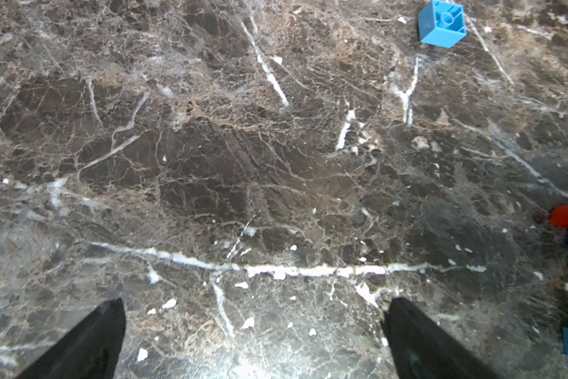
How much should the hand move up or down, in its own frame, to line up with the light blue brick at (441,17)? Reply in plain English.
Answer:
It's 8.3 centimetres up.
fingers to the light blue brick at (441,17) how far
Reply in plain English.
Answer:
Something like 29.5 centimetres.
